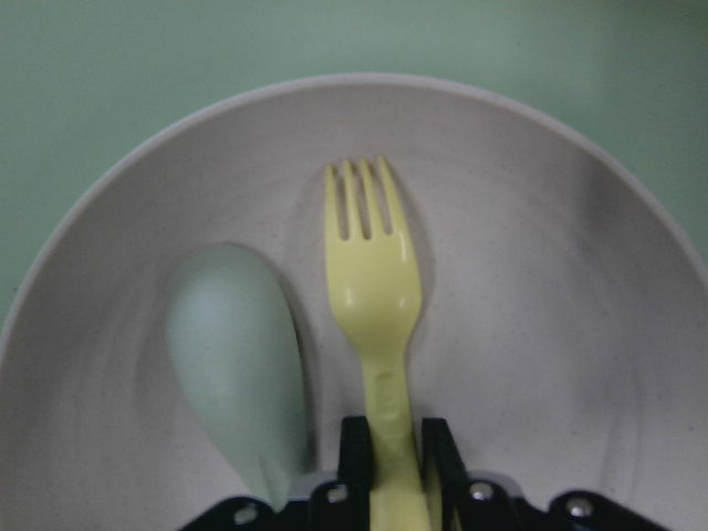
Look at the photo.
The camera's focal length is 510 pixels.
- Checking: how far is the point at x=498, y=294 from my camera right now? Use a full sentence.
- The point at x=498, y=294 lies at roughly 15.5 cm from the camera.
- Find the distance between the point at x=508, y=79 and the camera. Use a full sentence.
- Seen from the camera, the point at x=508, y=79 lies at a depth of 15.4 cm.
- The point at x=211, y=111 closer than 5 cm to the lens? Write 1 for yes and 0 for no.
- 0
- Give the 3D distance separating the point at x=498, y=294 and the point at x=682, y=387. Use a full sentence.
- In the real scene, the point at x=498, y=294 and the point at x=682, y=387 are separated by 5.8 cm, point to point.
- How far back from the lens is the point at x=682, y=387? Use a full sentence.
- The estimated depth of the point at x=682, y=387 from the camera is 14.8 cm.
